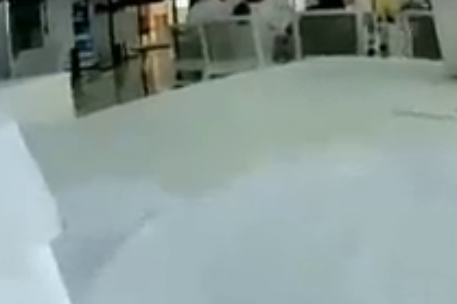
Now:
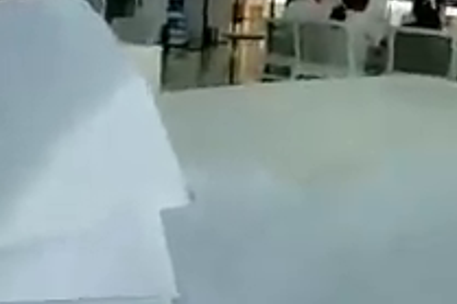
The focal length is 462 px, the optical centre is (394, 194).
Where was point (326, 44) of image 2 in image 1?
[233, 41]
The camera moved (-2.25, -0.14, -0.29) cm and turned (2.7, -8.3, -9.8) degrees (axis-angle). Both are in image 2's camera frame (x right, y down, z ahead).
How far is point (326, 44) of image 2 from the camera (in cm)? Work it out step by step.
Same point in image 1: (233, 41)
Lens distortion: too large to triangulate
Depth ≈ 283.1 cm
